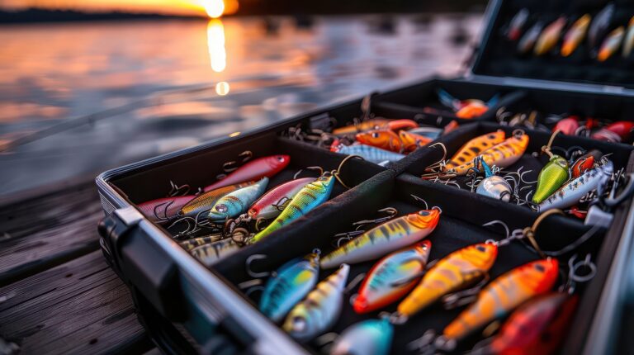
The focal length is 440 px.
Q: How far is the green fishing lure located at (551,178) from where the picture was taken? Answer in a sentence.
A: From where the picture was taken, the green fishing lure located at (551,178) is about 398 millimetres away.
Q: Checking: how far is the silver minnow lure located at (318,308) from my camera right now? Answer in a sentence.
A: Seen from the camera, the silver minnow lure located at (318,308) lies at a depth of 252 millimetres.
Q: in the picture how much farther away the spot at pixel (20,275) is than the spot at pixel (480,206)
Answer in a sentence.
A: The depth gap between the spot at pixel (480,206) and the farther spot at pixel (20,275) is 62 millimetres.
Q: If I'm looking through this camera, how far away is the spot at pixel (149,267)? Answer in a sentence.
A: The camera sees the spot at pixel (149,267) at a depth of 269 millimetres.
